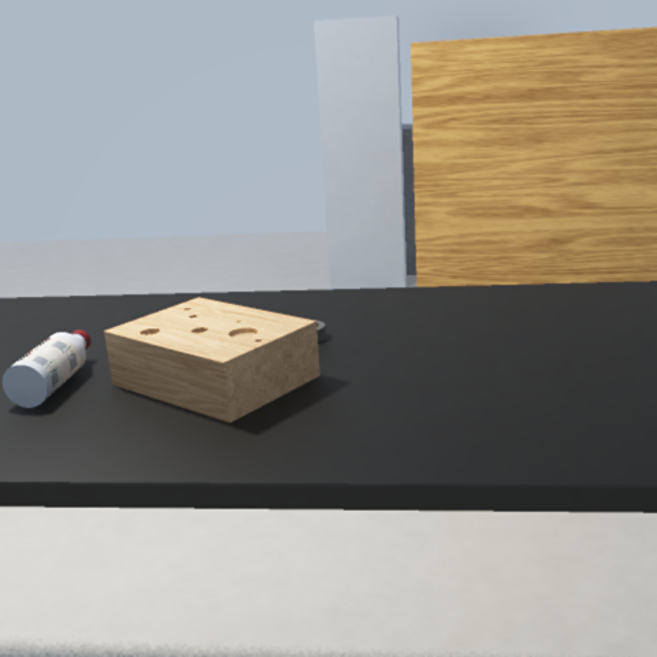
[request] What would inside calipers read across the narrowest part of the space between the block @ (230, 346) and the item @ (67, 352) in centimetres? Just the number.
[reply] 5.2
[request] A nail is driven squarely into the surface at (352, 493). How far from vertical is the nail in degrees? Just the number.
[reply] 89
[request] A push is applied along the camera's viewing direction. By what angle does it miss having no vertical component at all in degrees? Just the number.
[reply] 19
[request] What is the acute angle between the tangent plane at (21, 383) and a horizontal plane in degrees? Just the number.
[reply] 90
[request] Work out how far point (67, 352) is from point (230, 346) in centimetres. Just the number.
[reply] 25.2
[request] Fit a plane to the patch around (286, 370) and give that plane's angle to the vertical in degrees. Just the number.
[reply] 0
